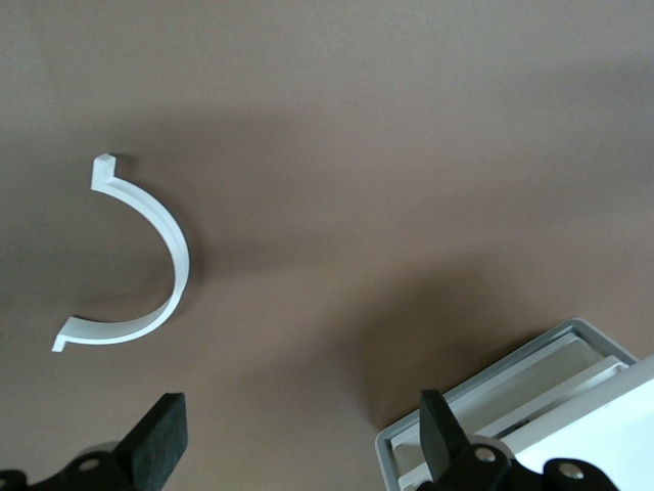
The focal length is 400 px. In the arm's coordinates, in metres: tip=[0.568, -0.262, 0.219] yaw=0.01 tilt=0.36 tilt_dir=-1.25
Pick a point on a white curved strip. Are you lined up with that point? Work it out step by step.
White curved strip: pixel (181, 260)
Where the gripper would land: (289, 217)
Gap right in the image ≈ -0.099 m
Gap up in the image ≈ -0.029 m
Image right, in the arm's axes = (cos(yaw), sin(yaw)) = (cos(0.01), sin(0.01)) = (1.000, 0.010)
Image up, in the arm's axes = (-sin(yaw), cos(yaw)) = (-0.010, 1.000)
Move = gap right × image right + gap up × image up = -0.099 × (1.000, 0.010) + (-0.029) × (-0.010, 1.000) = (-0.099, -0.030) m
New position = tip + move = (0.568, -0.262) + (-0.099, -0.030) = (0.469, -0.292) m
Distance to move = √((-0.099)² + (-0.030)²) = 0.103 m
Lined up (within 0.02 m)? 0.103 ≥ 0.02, so no
